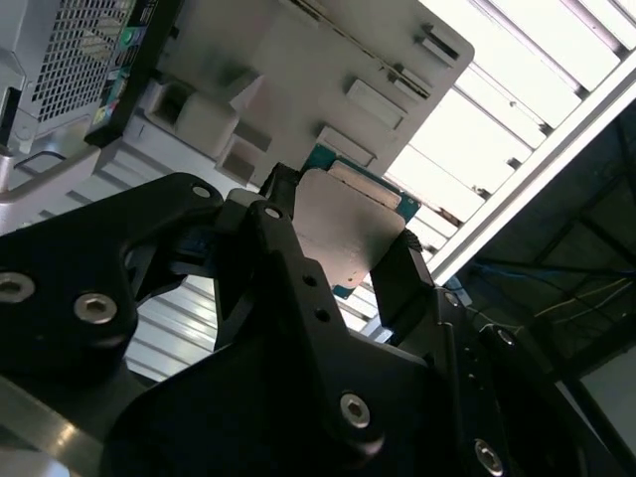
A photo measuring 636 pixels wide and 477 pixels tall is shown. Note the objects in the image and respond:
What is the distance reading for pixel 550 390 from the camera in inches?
3.88

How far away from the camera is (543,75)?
340mm

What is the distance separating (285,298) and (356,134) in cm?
30.2

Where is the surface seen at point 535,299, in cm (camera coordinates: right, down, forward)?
(79.5, 23.3, 142.1)

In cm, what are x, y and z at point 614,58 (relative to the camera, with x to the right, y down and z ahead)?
(25.4, -15.1, 33.2)

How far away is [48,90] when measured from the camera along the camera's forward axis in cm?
23.2

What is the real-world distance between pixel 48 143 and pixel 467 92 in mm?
335

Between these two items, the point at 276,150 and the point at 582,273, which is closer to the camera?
the point at 276,150

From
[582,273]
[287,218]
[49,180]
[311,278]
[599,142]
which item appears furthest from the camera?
[582,273]

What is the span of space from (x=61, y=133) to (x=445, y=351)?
29.8cm

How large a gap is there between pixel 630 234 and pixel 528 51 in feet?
4.33

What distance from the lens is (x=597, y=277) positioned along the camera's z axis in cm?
137.0

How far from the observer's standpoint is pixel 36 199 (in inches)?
10.18

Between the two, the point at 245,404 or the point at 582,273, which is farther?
the point at 582,273

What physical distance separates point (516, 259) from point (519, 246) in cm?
5.2

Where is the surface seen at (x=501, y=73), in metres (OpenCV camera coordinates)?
(0.161, -0.142, 0.340)

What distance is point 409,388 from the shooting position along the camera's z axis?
83 mm

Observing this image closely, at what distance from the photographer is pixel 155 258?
9.8 centimetres

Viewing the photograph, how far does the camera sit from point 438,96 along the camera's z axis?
1.127ft

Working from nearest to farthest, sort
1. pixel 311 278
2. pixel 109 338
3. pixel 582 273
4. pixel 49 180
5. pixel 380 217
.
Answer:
pixel 109 338 → pixel 311 278 → pixel 380 217 → pixel 49 180 → pixel 582 273

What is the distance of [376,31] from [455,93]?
3.55 inches

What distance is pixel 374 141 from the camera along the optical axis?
363 mm

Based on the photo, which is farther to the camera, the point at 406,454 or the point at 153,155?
the point at 153,155
